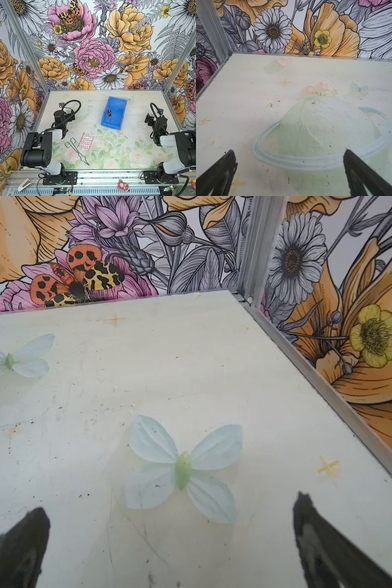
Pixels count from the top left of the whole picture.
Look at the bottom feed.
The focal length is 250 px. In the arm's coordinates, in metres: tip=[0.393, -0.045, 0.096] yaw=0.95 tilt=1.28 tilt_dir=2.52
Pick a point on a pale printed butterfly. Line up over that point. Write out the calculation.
Pale printed butterfly: pixel (182, 469)
Going straight down, the gripper lands at: (169, 573)
Gap right in the picture ≈ 0.011 m
Gap up in the picture ≈ 0.064 m
Picture right, in the arm's axes = (cos(yaw), sin(yaw)) = (cos(0.95), sin(0.95)) = (0.582, 0.813)
Picture up, in the arm's axes = (-sin(yaw), cos(yaw)) = (-0.813, 0.582)
Move = gap right × picture right + gap up × picture up = 0.011 × (0.582, 0.813) + 0.064 × (-0.813, 0.582) = (-0.046, 0.046) m
Target = tip + move = (0.393, -0.045) + (-0.046, 0.046) = (0.347, 0.001) m
Distance to move = √((-0.046)² + 0.046²) = 0.065 m
Already lined up (within 0.02 m)? 0.065 ≥ 0.02, so no
